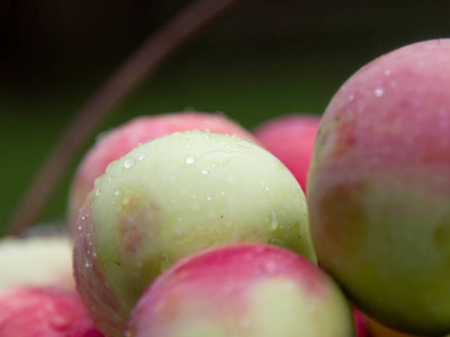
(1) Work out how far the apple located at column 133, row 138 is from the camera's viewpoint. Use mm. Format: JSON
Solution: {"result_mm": 356}
